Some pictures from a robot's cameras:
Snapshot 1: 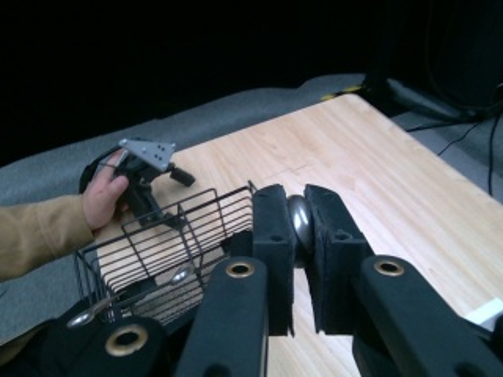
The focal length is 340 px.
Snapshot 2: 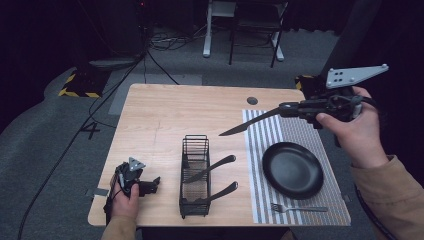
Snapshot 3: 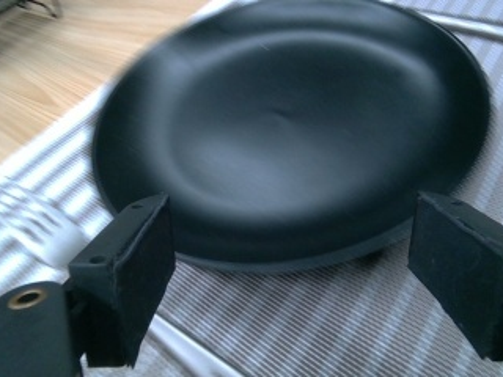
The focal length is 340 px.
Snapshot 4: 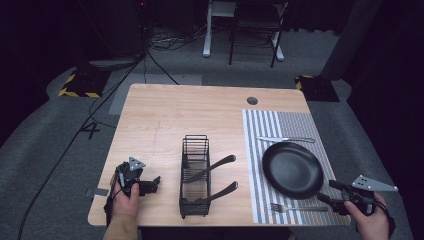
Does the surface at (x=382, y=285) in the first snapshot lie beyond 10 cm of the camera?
No
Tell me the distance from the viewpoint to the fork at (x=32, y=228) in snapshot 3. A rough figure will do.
Roughly 20 cm
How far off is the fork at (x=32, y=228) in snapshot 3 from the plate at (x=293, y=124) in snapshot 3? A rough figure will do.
Roughly 17 cm
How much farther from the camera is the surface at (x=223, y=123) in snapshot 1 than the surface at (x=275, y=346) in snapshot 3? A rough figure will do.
155 cm
